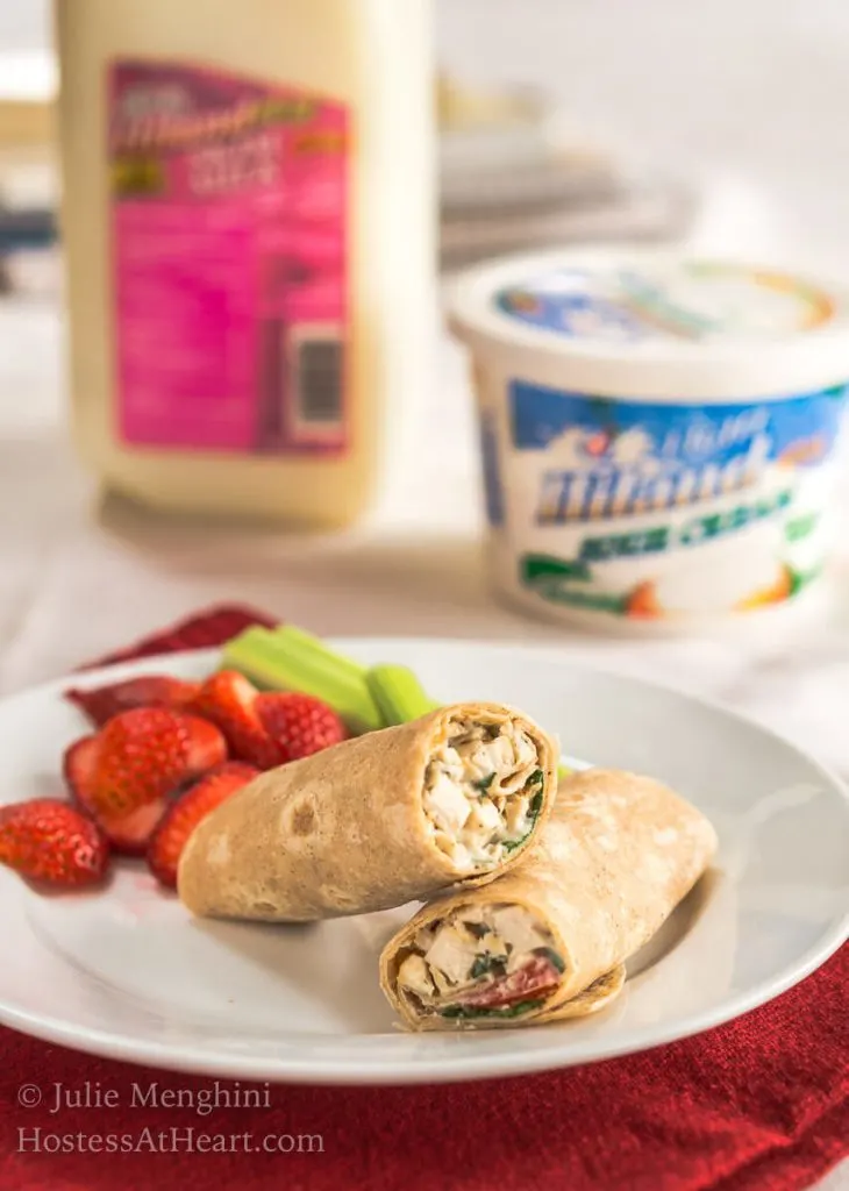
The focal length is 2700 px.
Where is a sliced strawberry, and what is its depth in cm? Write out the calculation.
Location: (133, 697)
Edge pixels: (65, 698), (199, 687)
Size in the image = √((199 - 65)² + (698 - 687)²) = 134 px
Actual size ≈ 4.0 cm
Distance = focal length · actual size / size in the image = 2700 · 4.0 / 134 = 80.6 cm
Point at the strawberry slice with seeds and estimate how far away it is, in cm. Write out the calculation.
Location: (150, 758)
Edge pixels: (91, 792), (213, 725)
Size in the image = √((213 - 91)² + (792 - 725)²) = 139 px
Actual size ≈ 4.0 cm
Distance = focal length · actual size / size in the image = 2700 · 4.0 / 139 = 77.7 cm
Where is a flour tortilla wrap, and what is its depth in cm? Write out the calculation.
Location: (378, 821)
Edge pixels: (178, 885), (556, 760)
Size in the image = √((556 - 178)² + (885 - 760)²) = 398 px
Actual size ≈ 10.2 cm
Distance = focal length · actual size / size in the image = 2700 · 10.2 / 398 = 69.2 cm
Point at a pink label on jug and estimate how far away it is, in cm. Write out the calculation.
Location: (227, 261)
Edge pixels: (208, 71), (244, 450)
Size in the image = √((244 - 208)² + (450 - 71)²) = 381 px
Actual size ≈ 14.0 cm
Distance = focal length · actual size / size in the image = 2700 · 14.0 / 381 = 99.2 cm
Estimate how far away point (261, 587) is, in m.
0.993
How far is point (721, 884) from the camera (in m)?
0.726
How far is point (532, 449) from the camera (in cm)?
93.2
